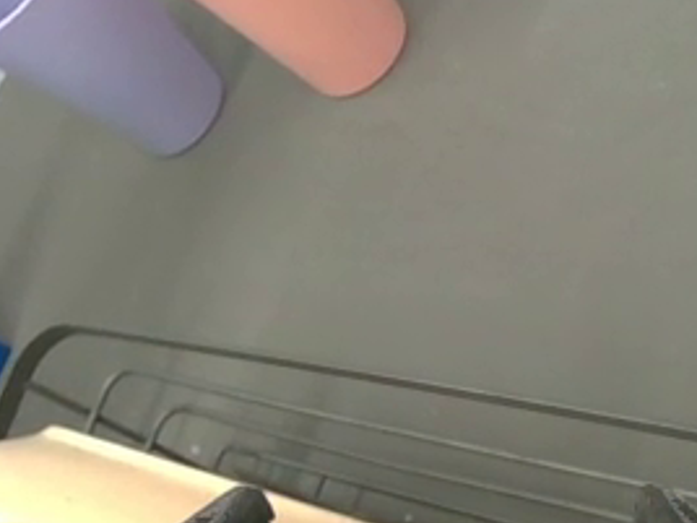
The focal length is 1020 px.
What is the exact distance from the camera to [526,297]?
1.394 ft

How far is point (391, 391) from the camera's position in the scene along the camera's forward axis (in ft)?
1.45

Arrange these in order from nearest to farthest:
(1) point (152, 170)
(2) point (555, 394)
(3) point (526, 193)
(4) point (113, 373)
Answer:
(2) point (555, 394)
(3) point (526, 193)
(4) point (113, 373)
(1) point (152, 170)

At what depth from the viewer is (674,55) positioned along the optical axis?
43.7 cm

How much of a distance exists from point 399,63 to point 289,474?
0.711ft

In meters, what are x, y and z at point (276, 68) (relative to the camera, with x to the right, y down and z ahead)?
(-0.038, -0.105, 0.589)

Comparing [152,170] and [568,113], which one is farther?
[152,170]

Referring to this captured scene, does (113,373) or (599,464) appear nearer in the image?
(599,464)

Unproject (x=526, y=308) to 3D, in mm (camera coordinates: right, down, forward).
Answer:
(75, 20, 423)

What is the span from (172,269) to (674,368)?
290 mm

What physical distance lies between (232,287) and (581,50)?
20.7 centimetres

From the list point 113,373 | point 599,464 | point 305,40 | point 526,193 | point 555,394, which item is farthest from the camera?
point 113,373

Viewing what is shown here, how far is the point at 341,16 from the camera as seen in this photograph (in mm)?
499

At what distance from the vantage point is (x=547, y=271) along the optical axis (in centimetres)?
42.5

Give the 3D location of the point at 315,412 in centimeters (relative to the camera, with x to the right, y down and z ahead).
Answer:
(-1.4, 6.8, 46.1)

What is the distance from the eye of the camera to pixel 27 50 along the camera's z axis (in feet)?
1.69

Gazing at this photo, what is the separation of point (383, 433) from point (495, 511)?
0.07 meters

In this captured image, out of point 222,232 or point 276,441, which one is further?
point 222,232

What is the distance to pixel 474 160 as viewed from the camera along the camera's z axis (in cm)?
47.6

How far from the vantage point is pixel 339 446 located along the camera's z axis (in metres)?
0.45

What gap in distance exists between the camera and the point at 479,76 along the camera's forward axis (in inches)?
19.59

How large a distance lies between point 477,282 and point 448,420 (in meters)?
0.06

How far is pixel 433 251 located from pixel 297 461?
113 mm
